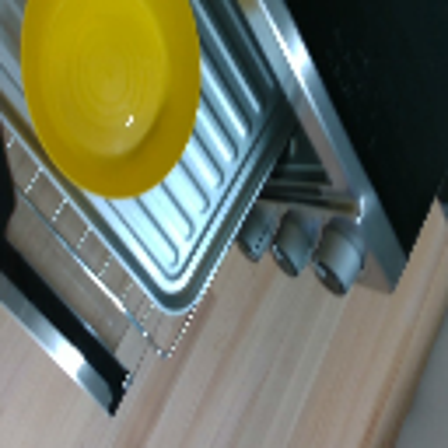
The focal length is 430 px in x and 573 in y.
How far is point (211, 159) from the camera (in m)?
0.377
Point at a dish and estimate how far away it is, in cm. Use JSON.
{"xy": [110, 89], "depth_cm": 34.0}
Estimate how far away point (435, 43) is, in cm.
33.4
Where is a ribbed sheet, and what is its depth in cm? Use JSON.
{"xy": [229, 166], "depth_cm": 38.3}
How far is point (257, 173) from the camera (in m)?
0.384
